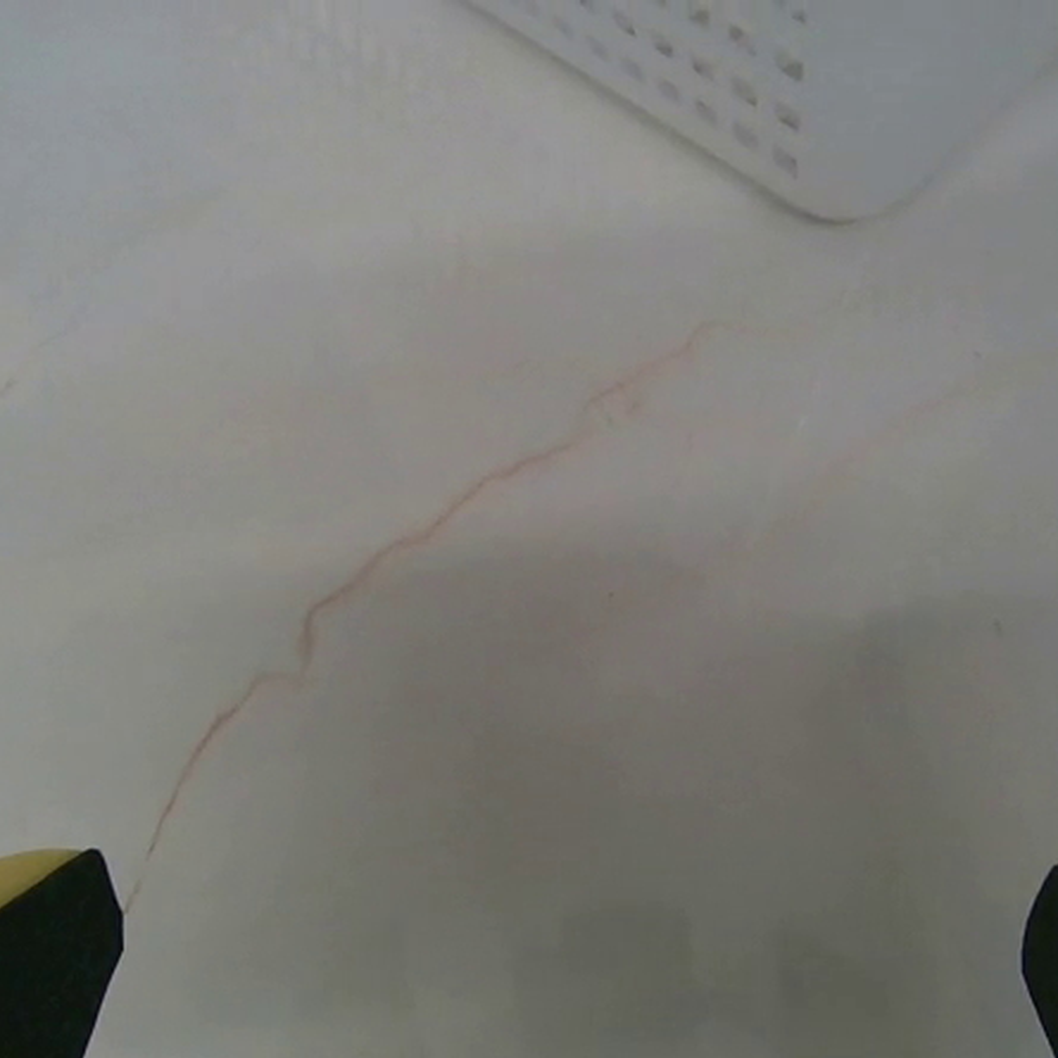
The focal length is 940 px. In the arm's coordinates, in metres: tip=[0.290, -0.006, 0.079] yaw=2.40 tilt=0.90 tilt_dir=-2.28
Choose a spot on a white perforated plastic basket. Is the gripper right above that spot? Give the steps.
White perforated plastic basket: at (838, 101)
Going straight down, the gripper lands at: (580, 940)
Gap right in the picture ~ 0.054 m
Gap up in the picture ~ 0.159 m
Picture right, in the arm's axes = (cos(yaw), sin(yaw)) = (cos(2.40), sin(2.40)) = (-0.737, 0.675)
Picture up, in the arm's axes = (-sin(yaw), cos(yaw)) = (-0.675, -0.737)
Move = gap right * picture right + gap up * picture up = 0.054 * (-0.737, 0.675) + 0.159 * (-0.675, -0.737) = (-0.147, -0.081) m
Goal = tip + move = (0.290, -0.006) + (-0.147, -0.081) = (0.143, -0.087) m
Length of the move = sqrt((-0.147)**2 + (-0.081)**2) = 0.168 m
Lined up (within 0.02 m)? 0.168 >= 0.02, so no
